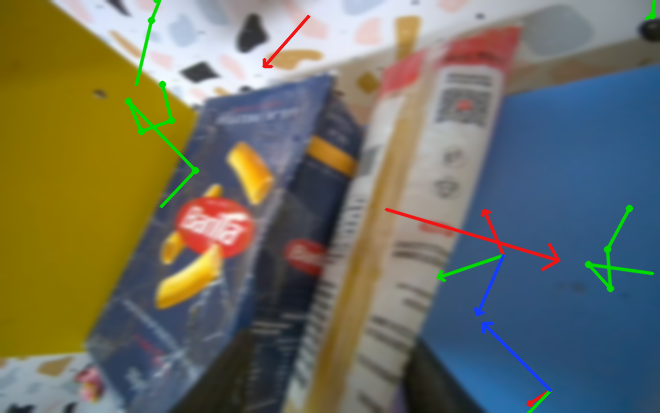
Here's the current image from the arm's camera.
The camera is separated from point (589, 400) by 9 centimeters.
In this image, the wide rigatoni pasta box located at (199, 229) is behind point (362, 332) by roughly 6 centimeters.
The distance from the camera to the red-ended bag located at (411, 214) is 10 centimeters.
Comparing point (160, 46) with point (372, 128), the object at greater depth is point (160, 46).
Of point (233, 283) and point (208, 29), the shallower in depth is point (233, 283).
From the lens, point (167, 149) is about 20 centimeters away.
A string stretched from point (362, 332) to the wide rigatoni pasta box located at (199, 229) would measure 12 centimeters.
